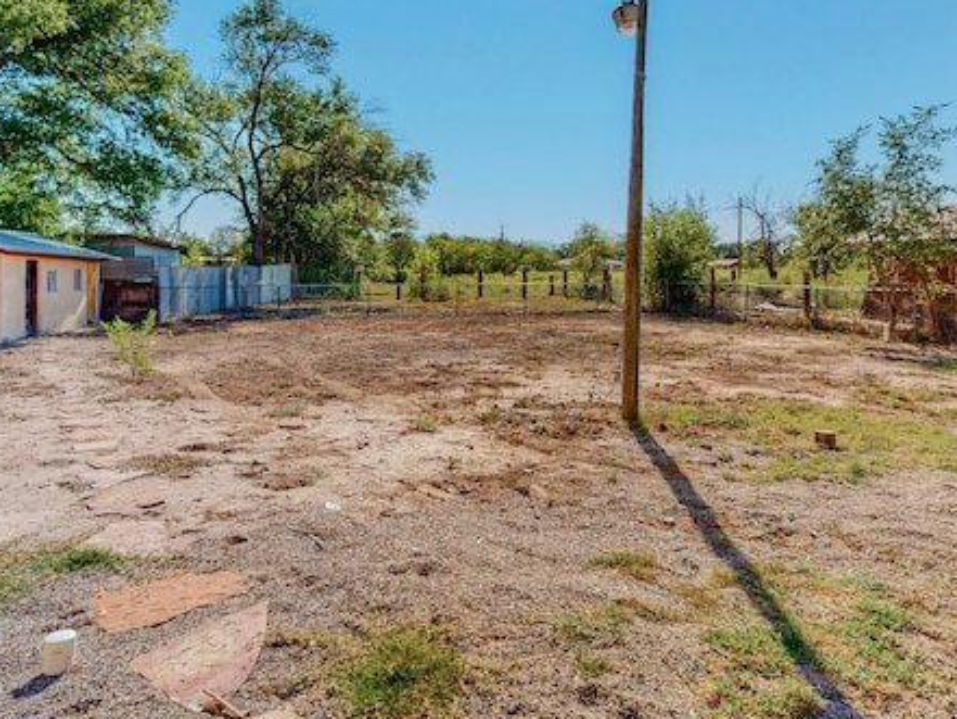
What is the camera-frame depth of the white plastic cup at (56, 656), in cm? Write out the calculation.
Edges: (58, 629), (58, 676)
True span across the line of sight ≈ 16.6 cm
Apparent span = 676 − 629 = 47 px
Focal length ≈ 610 px
Depth = focal length × true span ÷ apparent span = 610 × 16.6 ÷ 47 = 215.4 cm
